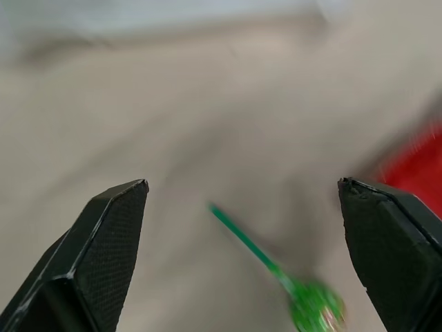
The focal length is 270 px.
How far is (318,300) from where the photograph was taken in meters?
0.11

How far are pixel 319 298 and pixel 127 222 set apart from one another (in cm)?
8.2

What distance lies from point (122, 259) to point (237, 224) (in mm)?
58

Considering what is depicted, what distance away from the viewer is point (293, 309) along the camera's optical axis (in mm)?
106

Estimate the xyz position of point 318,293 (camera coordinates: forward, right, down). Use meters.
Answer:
(0.109, 0.041, 0.052)

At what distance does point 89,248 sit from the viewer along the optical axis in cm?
6.0

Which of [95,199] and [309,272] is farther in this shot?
[309,272]

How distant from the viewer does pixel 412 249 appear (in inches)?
2.39

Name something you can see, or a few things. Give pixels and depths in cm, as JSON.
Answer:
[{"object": "green lollipop", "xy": [307, 304], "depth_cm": 10.7}]

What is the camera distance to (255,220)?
0.403 feet

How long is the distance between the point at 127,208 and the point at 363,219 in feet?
0.23

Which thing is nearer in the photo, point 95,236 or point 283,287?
point 95,236

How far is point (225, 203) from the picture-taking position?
0.409ft

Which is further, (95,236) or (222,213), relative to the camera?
(222,213)

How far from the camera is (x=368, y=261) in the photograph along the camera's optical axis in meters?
0.08

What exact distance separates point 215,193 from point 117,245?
2.35 inches

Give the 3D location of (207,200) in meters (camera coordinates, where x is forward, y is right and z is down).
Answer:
(0.124, -0.005, 0.016)

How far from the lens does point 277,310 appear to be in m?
0.10
